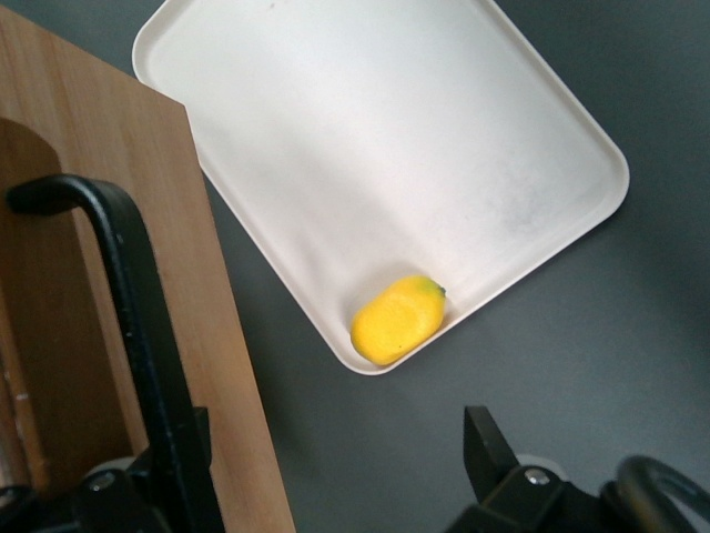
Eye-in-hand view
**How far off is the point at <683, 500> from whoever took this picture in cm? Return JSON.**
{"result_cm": 8.7}

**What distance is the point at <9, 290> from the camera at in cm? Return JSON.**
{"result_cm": 11.4}

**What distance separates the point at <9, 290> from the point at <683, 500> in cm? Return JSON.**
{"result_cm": 16.8}

